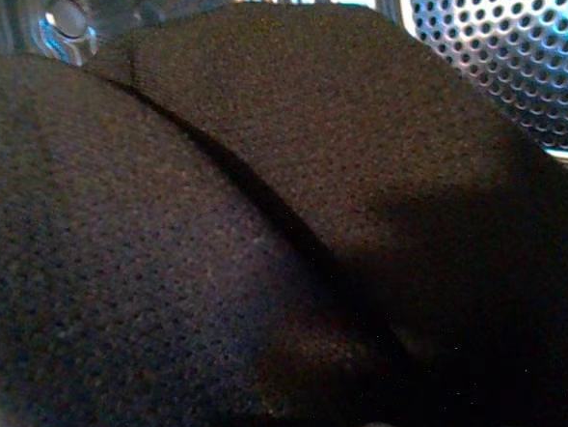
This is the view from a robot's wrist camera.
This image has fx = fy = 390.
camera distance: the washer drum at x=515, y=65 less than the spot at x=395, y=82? no
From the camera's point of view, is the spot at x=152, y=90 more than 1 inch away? yes
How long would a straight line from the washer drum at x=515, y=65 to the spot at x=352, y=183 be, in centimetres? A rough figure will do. 38 centimetres
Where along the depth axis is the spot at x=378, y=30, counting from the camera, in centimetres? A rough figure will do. 7 centimetres
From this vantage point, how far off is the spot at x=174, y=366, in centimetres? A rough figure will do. 6 centimetres
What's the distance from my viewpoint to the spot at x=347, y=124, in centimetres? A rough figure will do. 7 centimetres
